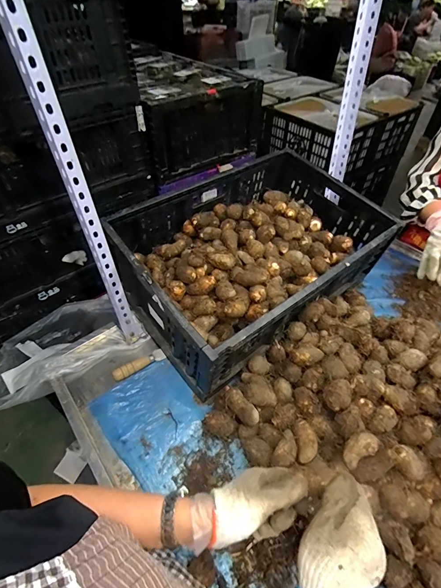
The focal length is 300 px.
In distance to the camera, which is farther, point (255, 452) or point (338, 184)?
point (338, 184)

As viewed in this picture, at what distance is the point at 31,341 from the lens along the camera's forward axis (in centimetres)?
92.6

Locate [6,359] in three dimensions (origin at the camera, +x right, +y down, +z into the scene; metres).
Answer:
(-0.617, 0.189, 0.859)

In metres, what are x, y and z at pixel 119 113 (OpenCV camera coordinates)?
(-0.256, -0.454, 0.764)

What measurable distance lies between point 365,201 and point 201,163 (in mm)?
516

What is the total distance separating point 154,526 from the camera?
34.8 centimetres

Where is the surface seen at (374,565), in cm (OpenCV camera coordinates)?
(16.2, 28.6, 32.3)

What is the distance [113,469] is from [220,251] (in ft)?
1.655

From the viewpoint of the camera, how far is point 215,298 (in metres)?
0.677

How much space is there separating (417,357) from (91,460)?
2.127ft

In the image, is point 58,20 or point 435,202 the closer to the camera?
point 58,20

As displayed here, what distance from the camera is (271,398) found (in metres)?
0.604

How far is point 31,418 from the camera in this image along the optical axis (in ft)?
4.901

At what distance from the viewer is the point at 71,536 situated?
10.40 inches

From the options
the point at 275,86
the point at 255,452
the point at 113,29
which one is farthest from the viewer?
the point at 275,86

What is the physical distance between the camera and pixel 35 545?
0.757ft

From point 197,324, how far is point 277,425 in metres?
0.253

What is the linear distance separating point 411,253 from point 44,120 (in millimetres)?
1052

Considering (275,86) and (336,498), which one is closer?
(336,498)

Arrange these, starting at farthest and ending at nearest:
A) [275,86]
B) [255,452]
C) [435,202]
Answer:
[275,86] → [435,202] → [255,452]

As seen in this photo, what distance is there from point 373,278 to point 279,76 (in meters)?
1.714

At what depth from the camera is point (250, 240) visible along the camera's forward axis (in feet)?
2.505

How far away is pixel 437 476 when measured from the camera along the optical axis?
488 mm
